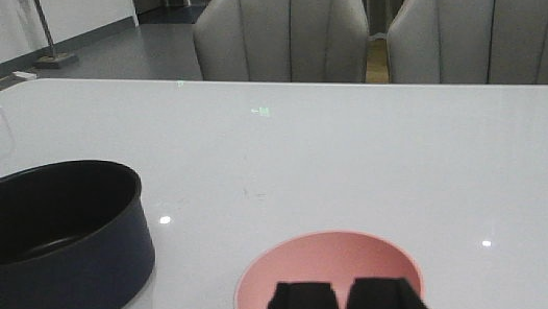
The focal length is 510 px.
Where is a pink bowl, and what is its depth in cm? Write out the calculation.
Pixel: (337, 258)
Endpoints: (234, 296), (409, 256)
Size in pixels = √((409 - 234)² + (296 - 256)²) = 180 px
Physical size ≈ 13.7 cm
Depth = focal length × physical size / size in pixels = 510 × 13.7 / 180 = 38.8 cm
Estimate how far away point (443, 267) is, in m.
0.468
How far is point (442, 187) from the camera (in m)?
0.590
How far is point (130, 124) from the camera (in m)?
0.836
